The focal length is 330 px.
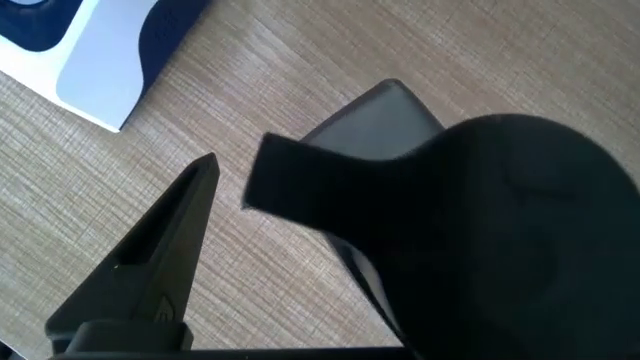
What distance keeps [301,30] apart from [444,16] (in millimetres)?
77

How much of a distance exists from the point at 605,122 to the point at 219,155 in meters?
0.211

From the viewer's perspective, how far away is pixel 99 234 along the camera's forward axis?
163mm

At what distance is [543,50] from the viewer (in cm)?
17.6

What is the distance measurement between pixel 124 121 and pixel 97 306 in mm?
115

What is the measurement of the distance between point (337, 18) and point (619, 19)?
155mm

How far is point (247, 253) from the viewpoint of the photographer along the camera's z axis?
0.167m

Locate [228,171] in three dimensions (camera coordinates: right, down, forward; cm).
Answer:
(-4.6, -0.4, 16.8)

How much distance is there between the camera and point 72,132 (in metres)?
0.164

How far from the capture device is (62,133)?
164 mm

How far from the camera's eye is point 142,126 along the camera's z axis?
0.166 metres

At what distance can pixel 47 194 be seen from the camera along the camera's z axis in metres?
0.163

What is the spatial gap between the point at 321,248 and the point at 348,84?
87 mm

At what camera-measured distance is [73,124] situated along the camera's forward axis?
164 millimetres

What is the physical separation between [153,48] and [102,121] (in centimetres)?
4.1

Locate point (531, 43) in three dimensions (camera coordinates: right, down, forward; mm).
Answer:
(116, -74, 176)

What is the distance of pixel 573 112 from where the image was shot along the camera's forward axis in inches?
7.00

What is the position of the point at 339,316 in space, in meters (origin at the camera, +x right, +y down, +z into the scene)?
(0.011, 0.071, 0.168)
